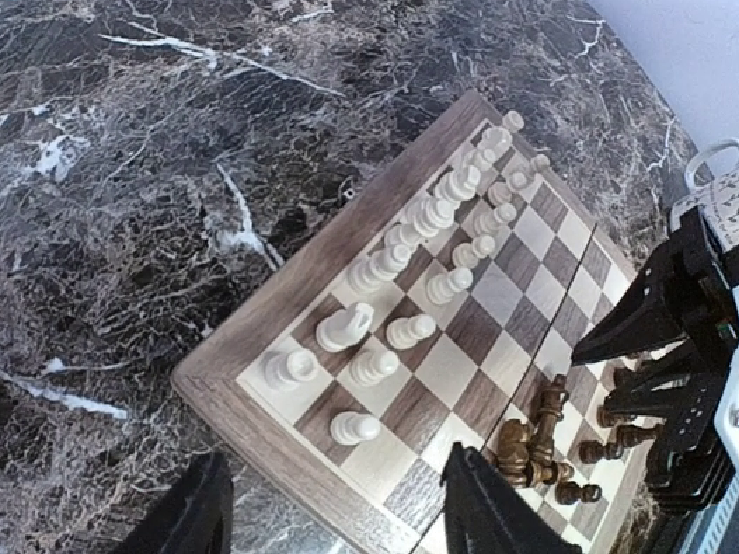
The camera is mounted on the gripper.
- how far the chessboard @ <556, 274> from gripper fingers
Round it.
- 25 centimetres.
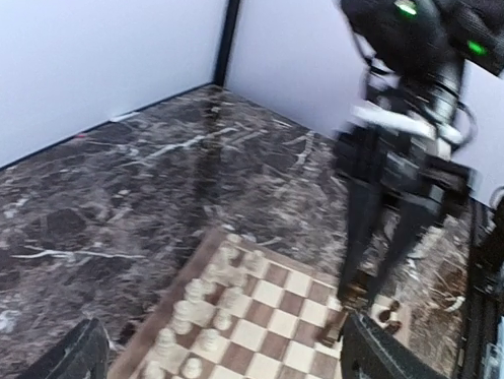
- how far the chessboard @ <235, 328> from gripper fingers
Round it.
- 27 centimetres.
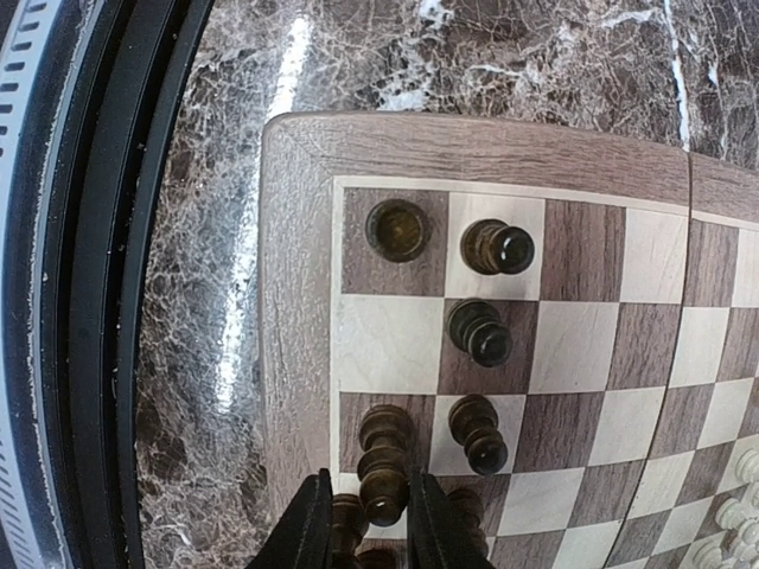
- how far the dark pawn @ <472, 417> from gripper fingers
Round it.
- 4 centimetres.
